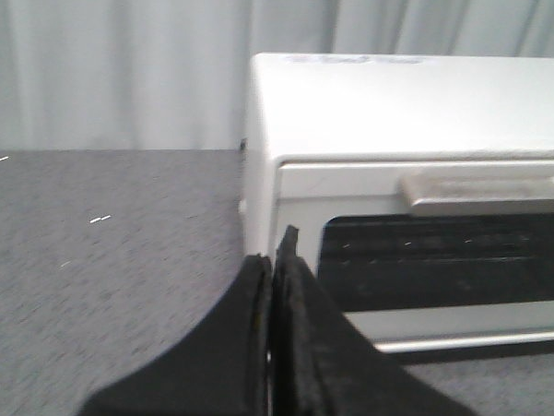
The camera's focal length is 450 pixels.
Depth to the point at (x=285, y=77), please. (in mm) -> 371
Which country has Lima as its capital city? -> Peru
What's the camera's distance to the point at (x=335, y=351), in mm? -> 74
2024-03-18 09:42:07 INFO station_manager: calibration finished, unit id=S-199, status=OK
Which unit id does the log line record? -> S-199
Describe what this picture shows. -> A white, oven-like appliance with a dark front panel and a pale handle sits on a grey speckled surface, with a dark gripper pointing towards it from the bottom of the view.
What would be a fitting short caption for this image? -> Gripper facing a white oven-like appliance
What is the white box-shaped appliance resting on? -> It is resting on a dark grey speckled surface.
